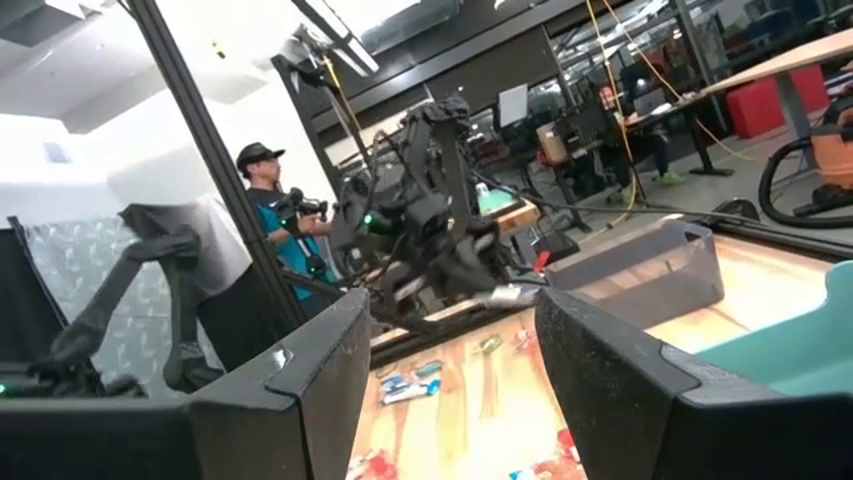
to point at the teal plastic tray near (792,355) how must the gripper move in left right and up down 28.1 cm to the right; 15.4 cm down
How far does the TCP still need to travel forward to reach the level of the teal plastic tray near (792,355)? around 19.3 cm
